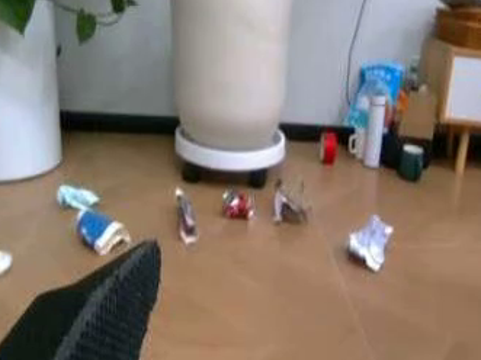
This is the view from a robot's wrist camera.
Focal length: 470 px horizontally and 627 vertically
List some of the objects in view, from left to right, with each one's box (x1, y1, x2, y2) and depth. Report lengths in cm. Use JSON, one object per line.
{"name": "snack bar wrapper", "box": [174, 187, 198, 245], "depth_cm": 127.7}
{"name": "crushed red can", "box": [222, 190, 254, 219], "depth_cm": 138.4}
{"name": "snack bar wrapper", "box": [273, 181, 310, 224], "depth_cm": 140.3}
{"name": "red tape roll", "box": [320, 132, 337, 165], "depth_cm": 188.1}
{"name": "snack bar wrapper", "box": [347, 215, 394, 273], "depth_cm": 127.2}
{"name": "white bottle", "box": [363, 94, 387, 168], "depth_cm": 185.8}

